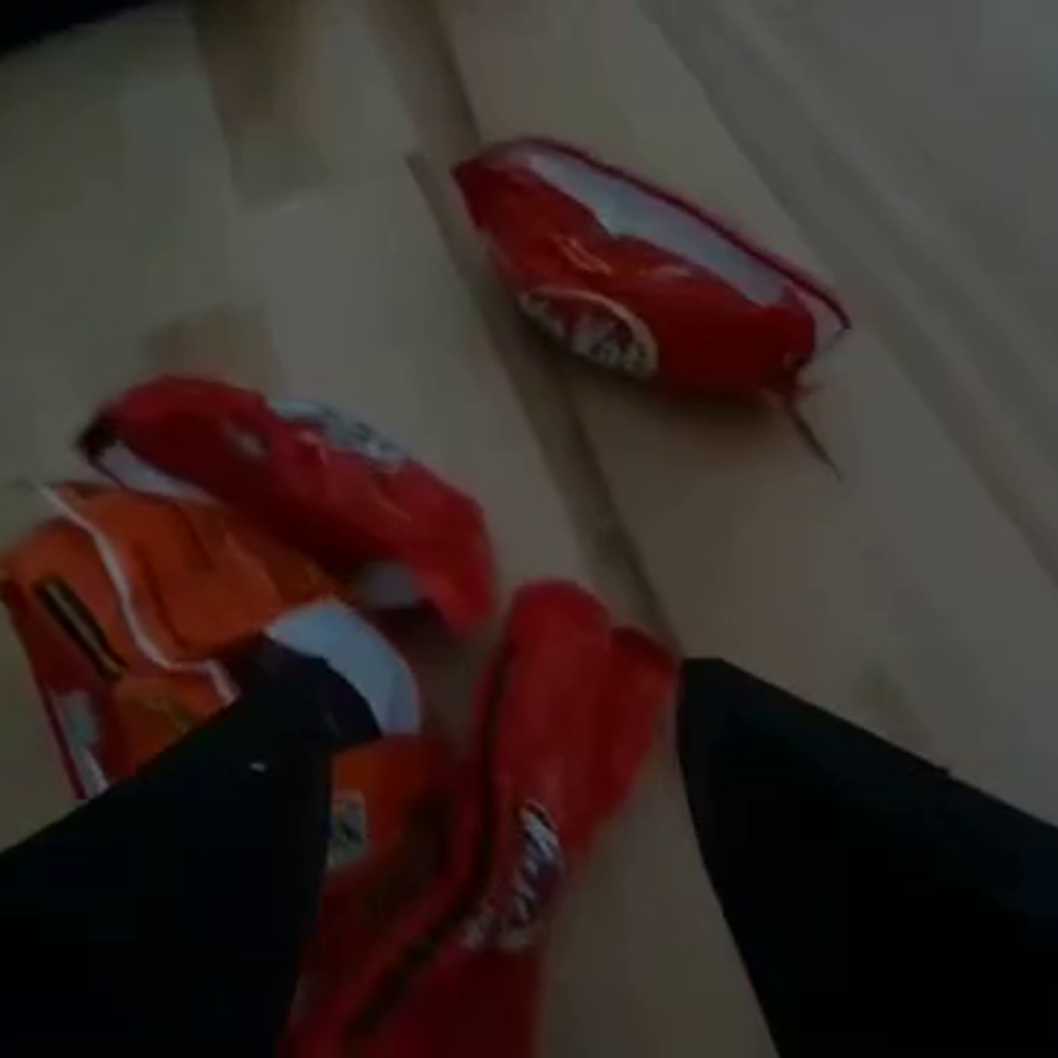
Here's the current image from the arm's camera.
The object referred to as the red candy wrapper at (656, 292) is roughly 3 in long.
